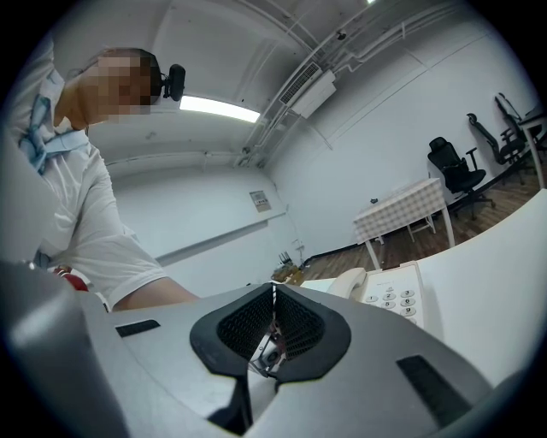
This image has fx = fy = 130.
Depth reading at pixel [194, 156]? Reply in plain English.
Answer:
Seen from the camera, pixel [194, 156] lies at a depth of 2.01 m.
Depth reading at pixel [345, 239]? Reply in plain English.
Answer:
Seen from the camera, pixel [345, 239] lies at a depth of 2.33 m.
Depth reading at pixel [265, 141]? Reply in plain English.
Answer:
Seen from the camera, pixel [265, 141] lies at a depth of 2.49 m.
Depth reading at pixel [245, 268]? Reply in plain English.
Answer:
Seen from the camera, pixel [245, 268] lies at a depth of 2.24 m.
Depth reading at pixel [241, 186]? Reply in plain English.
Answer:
Seen from the camera, pixel [241, 186] lies at a depth of 2.69 m.
